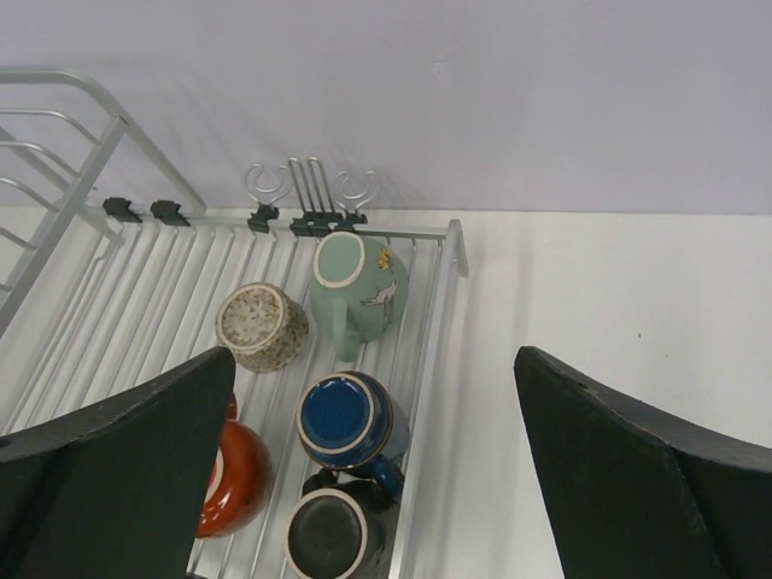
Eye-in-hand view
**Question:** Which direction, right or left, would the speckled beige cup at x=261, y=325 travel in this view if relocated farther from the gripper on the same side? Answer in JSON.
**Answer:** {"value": "left"}

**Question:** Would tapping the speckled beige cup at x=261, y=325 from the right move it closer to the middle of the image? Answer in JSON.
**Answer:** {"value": "no"}

